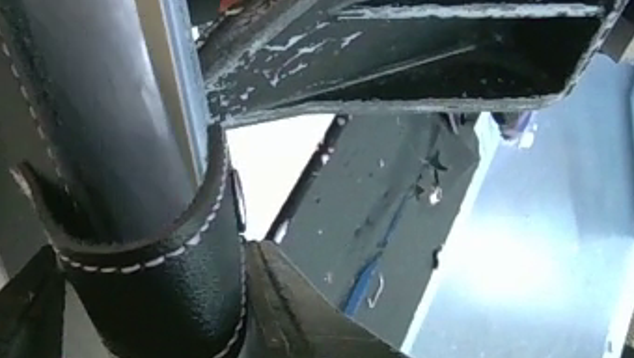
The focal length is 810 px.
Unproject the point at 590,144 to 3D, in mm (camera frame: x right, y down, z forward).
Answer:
(198, -26, 650)

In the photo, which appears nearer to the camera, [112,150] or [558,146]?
[112,150]

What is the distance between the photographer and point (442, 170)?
0.397 meters

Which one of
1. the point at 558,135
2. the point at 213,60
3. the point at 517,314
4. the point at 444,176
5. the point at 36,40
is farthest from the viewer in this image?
the point at 558,135

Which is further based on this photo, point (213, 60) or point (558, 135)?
point (558, 135)

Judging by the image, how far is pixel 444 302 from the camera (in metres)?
0.420

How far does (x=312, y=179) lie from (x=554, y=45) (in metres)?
0.146

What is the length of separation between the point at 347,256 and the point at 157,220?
0.711ft

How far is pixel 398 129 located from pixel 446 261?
91 millimetres

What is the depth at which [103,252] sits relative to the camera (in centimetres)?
10.8

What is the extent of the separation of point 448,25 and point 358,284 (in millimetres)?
191

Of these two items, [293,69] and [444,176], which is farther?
[444,176]

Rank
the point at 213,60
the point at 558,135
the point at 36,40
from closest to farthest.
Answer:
the point at 36,40 < the point at 213,60 < the point at 558,135

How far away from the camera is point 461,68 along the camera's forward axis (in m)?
0.167

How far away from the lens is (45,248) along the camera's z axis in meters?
0.139

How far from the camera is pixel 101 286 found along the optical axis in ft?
0.367

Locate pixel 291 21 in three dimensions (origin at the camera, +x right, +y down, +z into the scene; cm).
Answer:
(-0.5, -2.6, 13.6)

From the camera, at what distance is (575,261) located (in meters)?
0.650

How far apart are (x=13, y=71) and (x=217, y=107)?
0.043m

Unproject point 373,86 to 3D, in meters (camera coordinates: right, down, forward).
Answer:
(0.010, -0.018, 0.161)

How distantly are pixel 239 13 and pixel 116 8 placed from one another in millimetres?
35

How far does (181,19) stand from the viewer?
11.1cm

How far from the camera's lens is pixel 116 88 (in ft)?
0.357
